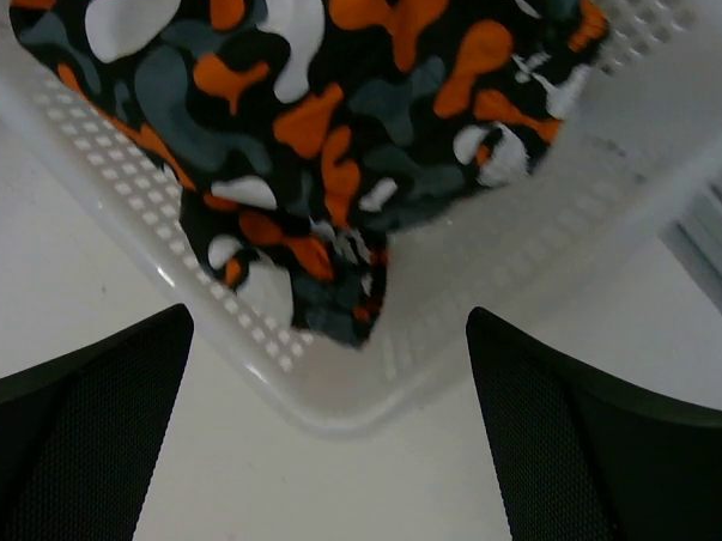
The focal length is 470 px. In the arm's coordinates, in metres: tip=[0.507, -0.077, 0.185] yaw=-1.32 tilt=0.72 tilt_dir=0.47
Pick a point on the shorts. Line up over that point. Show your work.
Shorts: pixel (311, 110)
Spot straight below the gripper: (385, 242)
Gap right in the picture ~ -0.022 m
Gap up in the picture ~ 0.070 m
Picture right, in the arm's axes = (cos(yaw), sin(yaw)) = (cos(-1.32), sin(-1.32)) = (0.248, -0.969)
Picture up, in the arm's axes = (-sin(yaw), cos(yaw)) = (0.969, 0.248)
Move = gap right * picture right + gap up * picture up = -0.022 * (0.248, -0.969) + 0.070 * (0.969, 0.248) = (0.062, 0.039) m
New position = tip + move = (0.507, -0.077) + (0.062, 0.039) = (0.569, -0.038) m
Length of the move = sqrt(0.062**2 + 0.039**2) = 0.073 m
Lined up already (within 0.02 m)? 0.073 >= 0.02, so no
